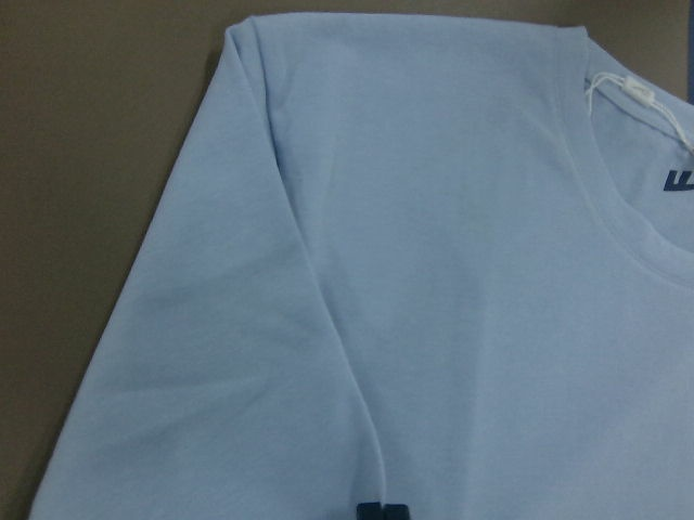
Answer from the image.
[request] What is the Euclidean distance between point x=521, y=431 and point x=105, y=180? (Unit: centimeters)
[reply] about 19.2 cm
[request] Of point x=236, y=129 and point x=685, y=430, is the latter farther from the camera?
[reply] yes
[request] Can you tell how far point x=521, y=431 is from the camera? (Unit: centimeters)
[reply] about 21.4 cm
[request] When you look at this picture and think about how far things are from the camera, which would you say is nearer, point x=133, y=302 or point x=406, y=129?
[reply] point x=133, y=302
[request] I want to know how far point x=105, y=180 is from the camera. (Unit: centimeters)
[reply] about 17.8 cm
